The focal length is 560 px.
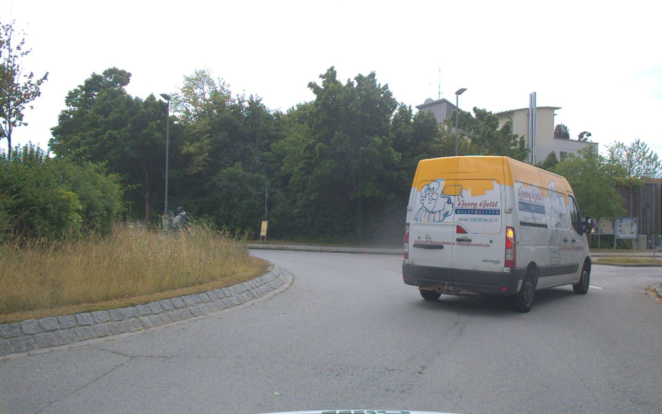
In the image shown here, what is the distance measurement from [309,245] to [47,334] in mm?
23466

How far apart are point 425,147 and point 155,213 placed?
19208mm

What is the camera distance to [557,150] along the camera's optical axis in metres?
54.2

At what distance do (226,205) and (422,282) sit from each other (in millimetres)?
25721

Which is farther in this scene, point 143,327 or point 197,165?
point 197,165

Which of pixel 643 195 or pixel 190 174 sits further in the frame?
pixel 643 195

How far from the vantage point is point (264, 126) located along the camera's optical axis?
36737mm

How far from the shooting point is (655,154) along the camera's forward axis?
55.7 m

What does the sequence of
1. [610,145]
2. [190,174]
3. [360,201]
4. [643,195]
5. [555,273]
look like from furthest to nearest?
[610,145]
[643,195]
[190,174]
[360,201]
[555,273]

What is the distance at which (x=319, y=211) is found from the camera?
32.4 m

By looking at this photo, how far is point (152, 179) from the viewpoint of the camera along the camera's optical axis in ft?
130

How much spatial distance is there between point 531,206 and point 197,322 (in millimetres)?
5683

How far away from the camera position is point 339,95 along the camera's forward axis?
2951 centimetres

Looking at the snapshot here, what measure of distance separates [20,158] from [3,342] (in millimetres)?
7633

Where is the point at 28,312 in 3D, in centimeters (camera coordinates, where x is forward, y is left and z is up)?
(631, 349, -118)

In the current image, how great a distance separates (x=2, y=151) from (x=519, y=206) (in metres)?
10.7

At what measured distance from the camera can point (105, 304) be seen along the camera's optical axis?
22.9 feet

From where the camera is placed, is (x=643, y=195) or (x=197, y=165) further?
(x=643, y=195)

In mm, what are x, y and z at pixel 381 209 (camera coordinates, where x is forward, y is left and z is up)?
(32322, -2630, -310)

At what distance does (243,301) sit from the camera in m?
9.01

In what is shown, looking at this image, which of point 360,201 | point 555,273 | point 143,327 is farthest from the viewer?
point 360,201

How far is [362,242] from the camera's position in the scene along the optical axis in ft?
103

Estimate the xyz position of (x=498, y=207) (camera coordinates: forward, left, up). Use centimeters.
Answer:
(860, -251, -5)
